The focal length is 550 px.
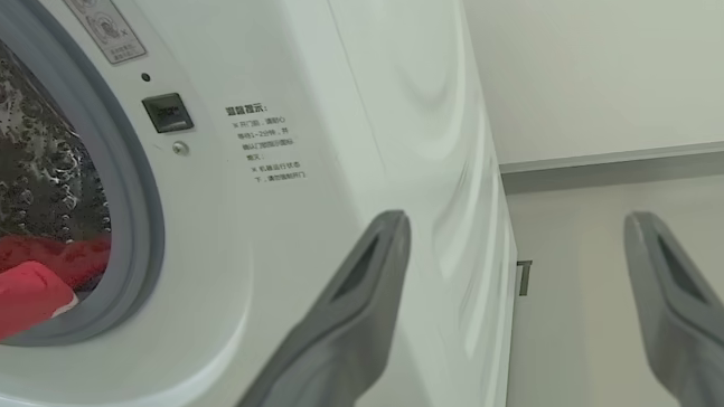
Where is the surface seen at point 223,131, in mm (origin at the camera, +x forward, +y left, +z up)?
(313, 72, 38)

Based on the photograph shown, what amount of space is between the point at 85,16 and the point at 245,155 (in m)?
0.107

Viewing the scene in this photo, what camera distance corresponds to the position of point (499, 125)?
955 mm

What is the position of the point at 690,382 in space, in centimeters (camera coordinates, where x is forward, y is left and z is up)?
(6.7, -4.4, -2.5)

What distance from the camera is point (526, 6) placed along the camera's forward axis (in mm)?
842

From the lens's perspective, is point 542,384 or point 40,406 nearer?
point 40,406

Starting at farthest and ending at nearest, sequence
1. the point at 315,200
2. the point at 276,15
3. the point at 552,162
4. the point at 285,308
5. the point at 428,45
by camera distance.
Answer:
1. the point at 552,162
2. the point at 428,45
3. the point at 285,308
4. the point at 315,200
5. the point at 276,15

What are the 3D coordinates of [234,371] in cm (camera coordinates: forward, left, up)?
(41.7, 9.0, -12.0)

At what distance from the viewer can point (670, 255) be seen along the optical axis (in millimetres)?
88

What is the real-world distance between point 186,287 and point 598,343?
51.5cm

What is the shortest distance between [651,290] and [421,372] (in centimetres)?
31.5

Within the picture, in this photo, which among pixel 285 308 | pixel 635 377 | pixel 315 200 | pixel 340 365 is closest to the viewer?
pixel 340 365

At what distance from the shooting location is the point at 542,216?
3.198 ft

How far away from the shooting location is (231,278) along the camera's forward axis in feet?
1.278

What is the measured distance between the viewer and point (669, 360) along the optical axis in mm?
77

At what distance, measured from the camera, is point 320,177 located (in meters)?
0.312

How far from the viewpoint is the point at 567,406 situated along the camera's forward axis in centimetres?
61.5

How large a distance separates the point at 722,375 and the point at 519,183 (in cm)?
107.6

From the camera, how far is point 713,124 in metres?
0.833

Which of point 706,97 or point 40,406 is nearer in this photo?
point 40,406

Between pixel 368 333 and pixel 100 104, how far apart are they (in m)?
0.309

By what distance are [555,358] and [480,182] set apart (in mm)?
257
